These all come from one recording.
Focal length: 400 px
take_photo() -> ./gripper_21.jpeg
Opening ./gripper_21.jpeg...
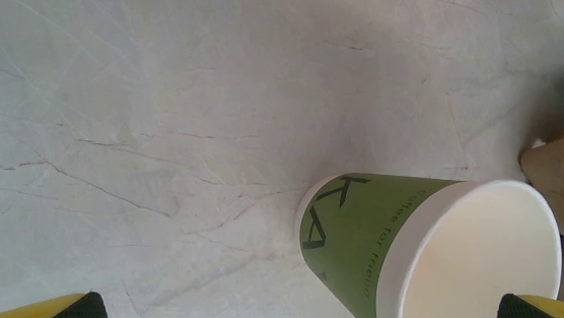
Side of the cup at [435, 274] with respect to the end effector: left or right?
right

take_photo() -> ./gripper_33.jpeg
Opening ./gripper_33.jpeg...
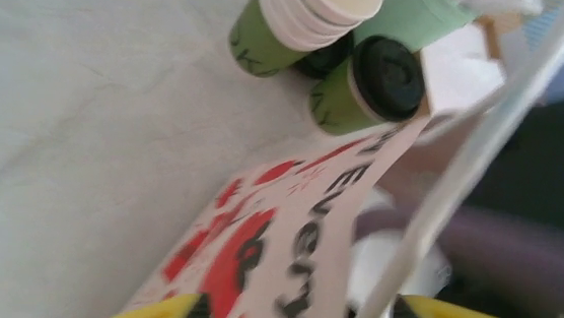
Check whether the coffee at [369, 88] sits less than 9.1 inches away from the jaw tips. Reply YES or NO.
NO

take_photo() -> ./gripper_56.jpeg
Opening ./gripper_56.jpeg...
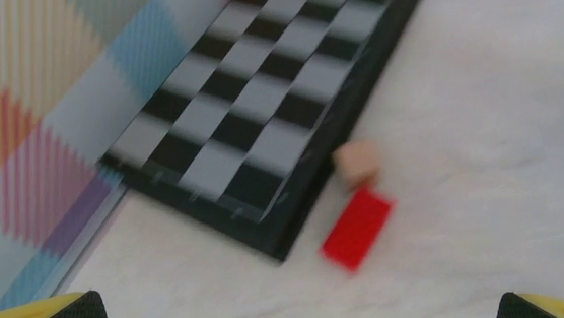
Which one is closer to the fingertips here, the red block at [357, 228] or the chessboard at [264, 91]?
red block

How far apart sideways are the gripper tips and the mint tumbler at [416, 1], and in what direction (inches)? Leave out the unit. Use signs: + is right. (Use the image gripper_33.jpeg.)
4.8

